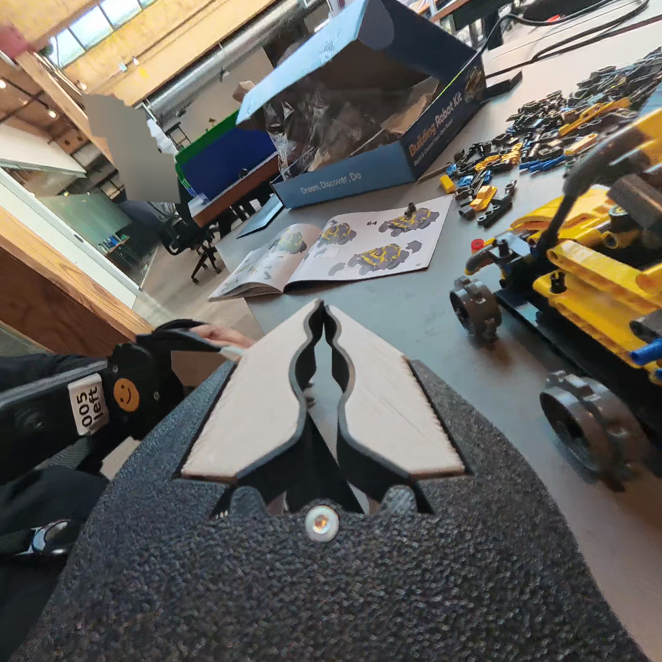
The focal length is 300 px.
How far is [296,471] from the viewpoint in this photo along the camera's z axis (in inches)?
2.85

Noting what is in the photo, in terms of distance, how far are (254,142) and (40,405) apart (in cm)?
87.2

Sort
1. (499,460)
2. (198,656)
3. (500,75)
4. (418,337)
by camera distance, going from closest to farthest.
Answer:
(198,656) → (499,460) → (418,337) → (500,75)

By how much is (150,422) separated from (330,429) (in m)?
0.133

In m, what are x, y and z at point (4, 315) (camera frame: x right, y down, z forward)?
(-0.805, -0.037, 0.711)

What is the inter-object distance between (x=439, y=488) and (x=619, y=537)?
0.313ft

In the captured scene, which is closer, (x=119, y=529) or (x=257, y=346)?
(x=119, y=529)

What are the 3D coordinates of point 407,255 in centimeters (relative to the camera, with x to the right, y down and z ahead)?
(7.4, -7.2, 28.6)

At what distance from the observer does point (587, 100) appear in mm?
301

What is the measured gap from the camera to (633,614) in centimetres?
9.1

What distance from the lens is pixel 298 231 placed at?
16.88 inches

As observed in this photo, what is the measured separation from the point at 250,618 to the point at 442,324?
0.194 meters

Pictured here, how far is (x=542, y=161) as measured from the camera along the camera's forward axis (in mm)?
278

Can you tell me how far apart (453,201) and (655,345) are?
268mm

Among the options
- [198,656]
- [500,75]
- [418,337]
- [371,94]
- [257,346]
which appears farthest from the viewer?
[500,75]

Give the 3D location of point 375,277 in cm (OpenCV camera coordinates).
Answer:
(4.3, -5.2, 29.0)

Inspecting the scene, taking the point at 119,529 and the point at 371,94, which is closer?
the point at 119,529

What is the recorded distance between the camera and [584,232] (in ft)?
0.427

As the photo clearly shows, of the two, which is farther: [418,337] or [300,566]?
[418,337]

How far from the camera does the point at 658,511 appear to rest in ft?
0.337

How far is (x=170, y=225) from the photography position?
2.954 metres

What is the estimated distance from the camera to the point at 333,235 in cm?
37.5

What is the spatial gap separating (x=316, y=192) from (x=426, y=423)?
1.749 feet
